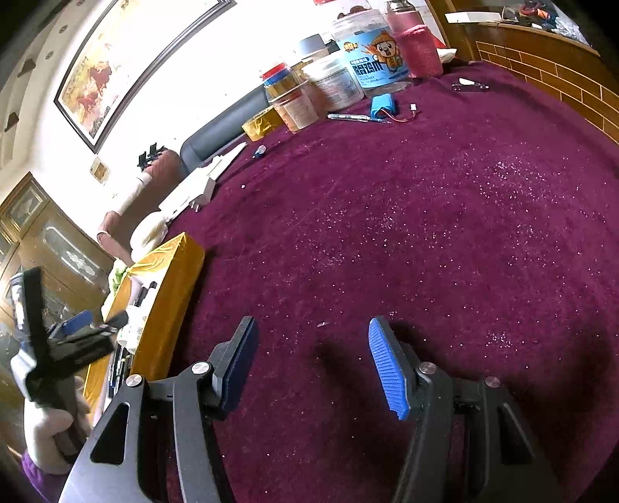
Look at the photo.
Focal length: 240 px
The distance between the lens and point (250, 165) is 16 in.
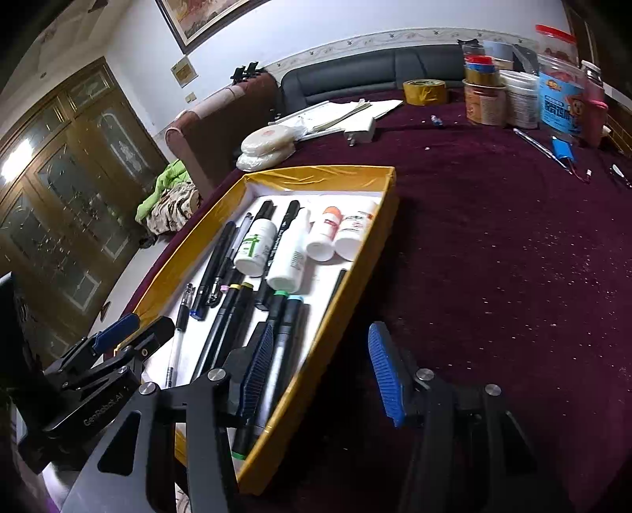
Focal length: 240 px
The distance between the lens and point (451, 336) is 6 in.
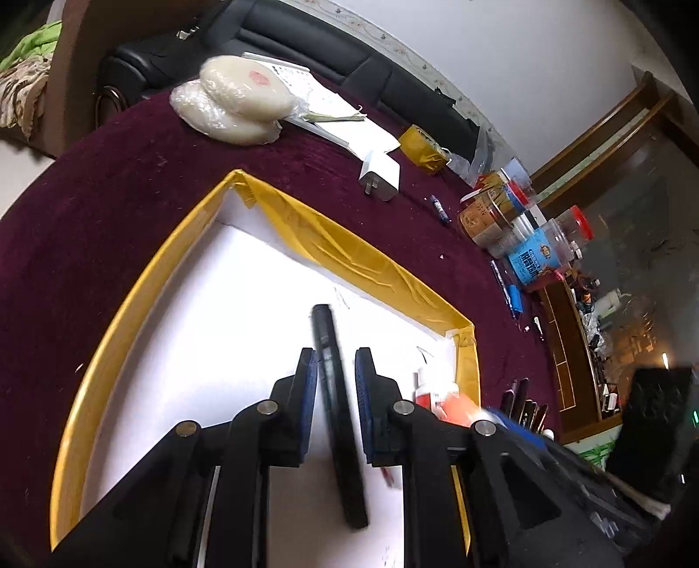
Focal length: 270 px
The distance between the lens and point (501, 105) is 46 in.
